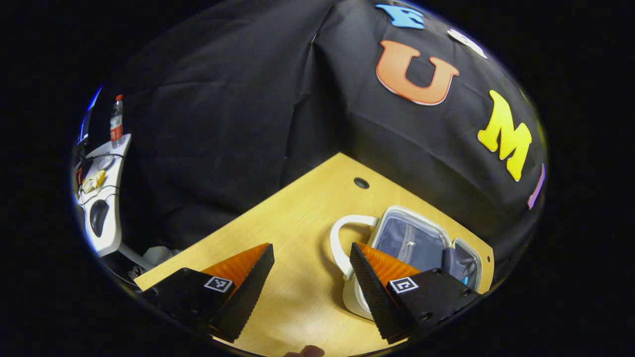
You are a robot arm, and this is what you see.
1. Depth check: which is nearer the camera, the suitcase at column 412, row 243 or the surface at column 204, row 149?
suitcase at column 412, row 243
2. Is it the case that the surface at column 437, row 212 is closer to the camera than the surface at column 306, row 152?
yes
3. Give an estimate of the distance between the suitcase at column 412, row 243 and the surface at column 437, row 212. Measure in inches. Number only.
14.7
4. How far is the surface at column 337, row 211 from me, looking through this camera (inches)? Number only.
12.9
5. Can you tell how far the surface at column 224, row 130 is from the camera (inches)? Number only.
18.8
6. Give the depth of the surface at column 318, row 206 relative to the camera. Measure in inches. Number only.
12.7
